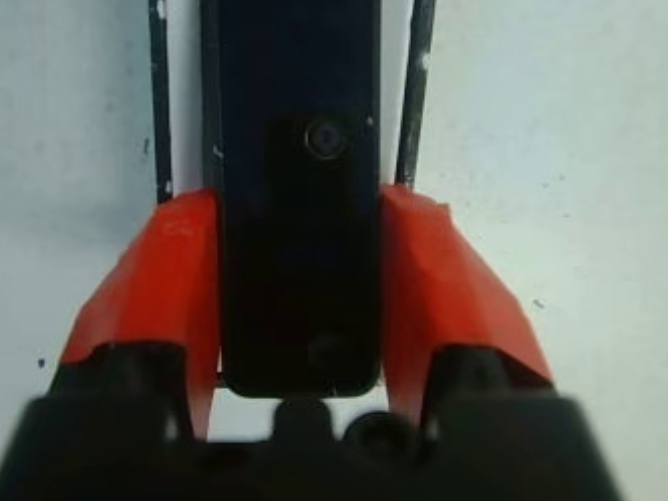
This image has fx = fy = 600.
State how much farther from the camera the spot at pixel 493,258 is than the spot at pixel 413,258. Round it.
=> 6 cm
In terms of depth, which comes first from the camera: the spot at pixel 222,75 or the spot at pixel 131,206?
=> the spot at pixel 222,75
Quick one: depth of the spot at pixel 332,161? Round it.
=> 11 cm
Would you say the spot at pixel 97,165 sits under 27 cm away from the camera?
=> yes
Please verify whether the lens is less than 20 cm from the spot at pixel 131,97.
=> yes
